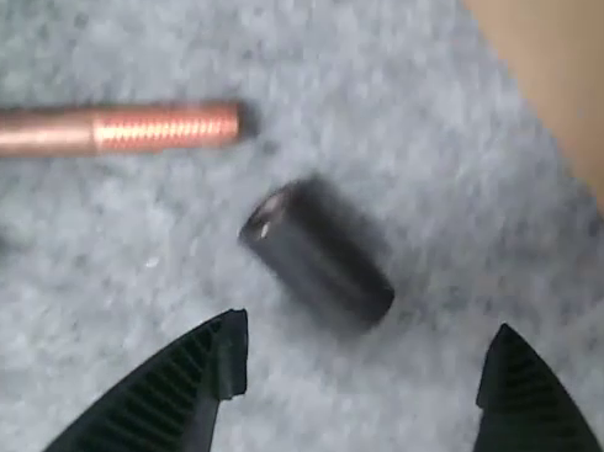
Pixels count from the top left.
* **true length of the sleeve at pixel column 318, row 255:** 0.038 m
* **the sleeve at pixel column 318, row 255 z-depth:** 0.120 m
